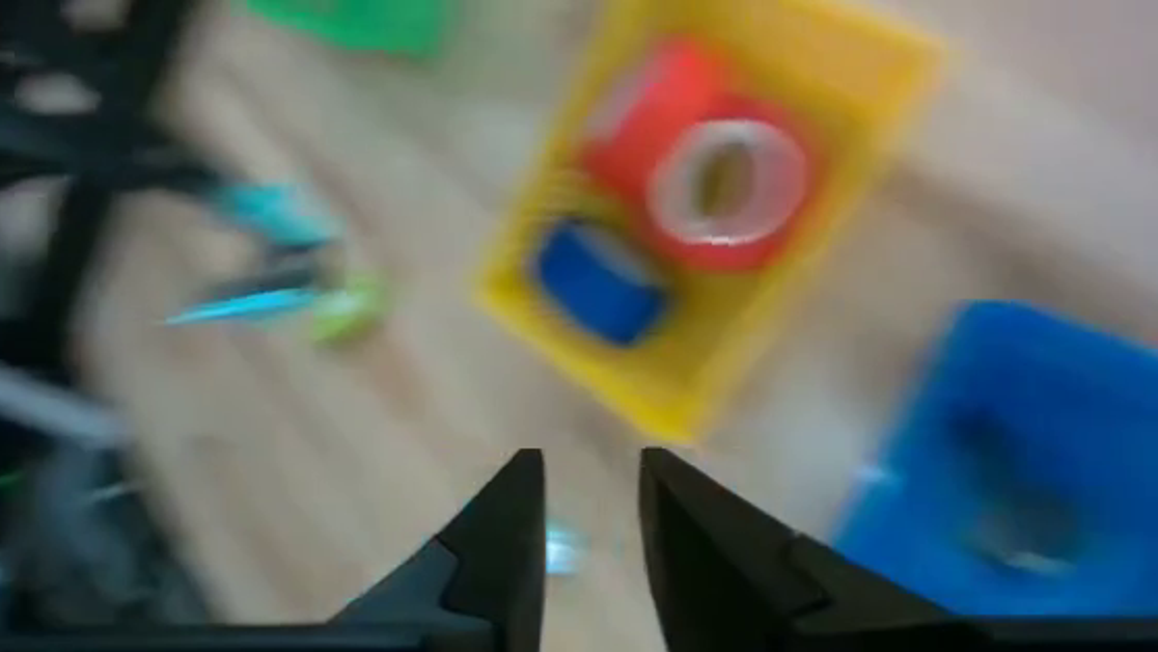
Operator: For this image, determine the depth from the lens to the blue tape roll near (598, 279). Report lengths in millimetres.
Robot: approximately 260 millimetres
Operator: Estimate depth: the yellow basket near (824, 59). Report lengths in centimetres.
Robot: approximately 24.0 centimetres
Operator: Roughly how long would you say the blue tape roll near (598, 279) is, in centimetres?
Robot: approximately 5.6 centimetres
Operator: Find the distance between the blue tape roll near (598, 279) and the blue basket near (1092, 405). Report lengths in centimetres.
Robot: approximately 17.3 centimetres
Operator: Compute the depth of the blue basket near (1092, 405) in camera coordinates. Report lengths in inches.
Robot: approximately 8.8 inches
